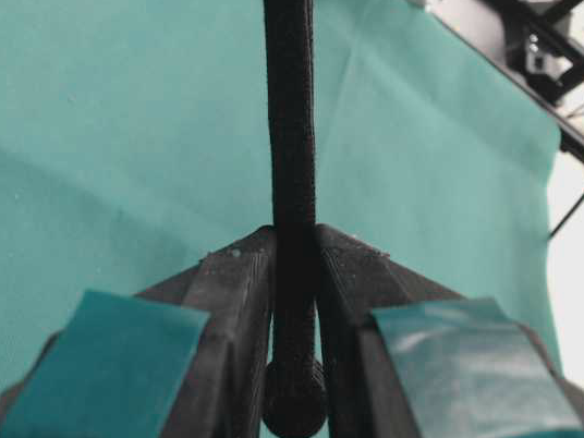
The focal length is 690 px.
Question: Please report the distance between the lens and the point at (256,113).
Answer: The point at (256,113) appears at a camera distance of 457 millimeters.

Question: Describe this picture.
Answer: A gripper with teal patches on its two dark fingers closes around a long black rod-like object over a teal cloth, with part of a metal frame at the top right.

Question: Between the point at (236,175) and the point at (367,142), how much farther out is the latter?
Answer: The camera's distance to the point at (367,142) is greater than its distance to the point at (236,175) by 95 millimeters.

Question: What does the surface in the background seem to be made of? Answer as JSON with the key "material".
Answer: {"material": "fabric"}

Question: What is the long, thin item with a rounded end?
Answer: It looks like a black rod or handle with a bulbous end, though its exact use isn't clear.

